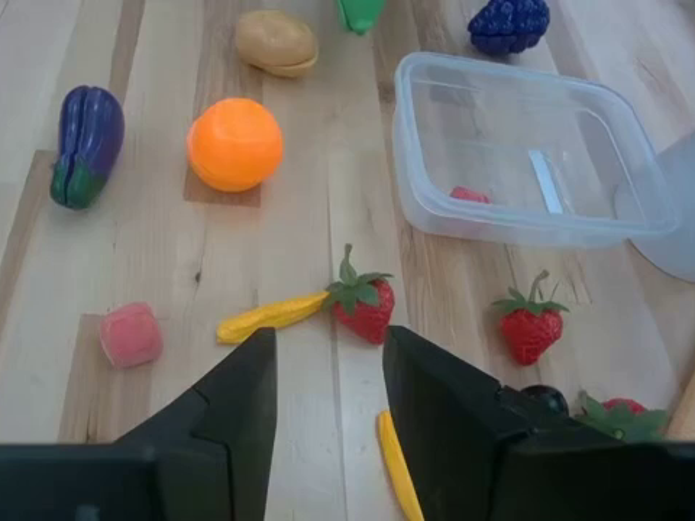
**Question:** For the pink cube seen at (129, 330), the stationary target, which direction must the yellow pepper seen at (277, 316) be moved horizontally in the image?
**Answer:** left

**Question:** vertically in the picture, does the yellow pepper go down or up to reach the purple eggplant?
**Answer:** up

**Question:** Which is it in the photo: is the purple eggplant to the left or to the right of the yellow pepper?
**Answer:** left

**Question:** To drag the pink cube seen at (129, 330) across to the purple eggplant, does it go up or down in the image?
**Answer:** up

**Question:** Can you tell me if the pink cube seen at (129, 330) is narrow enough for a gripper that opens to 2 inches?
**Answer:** yes

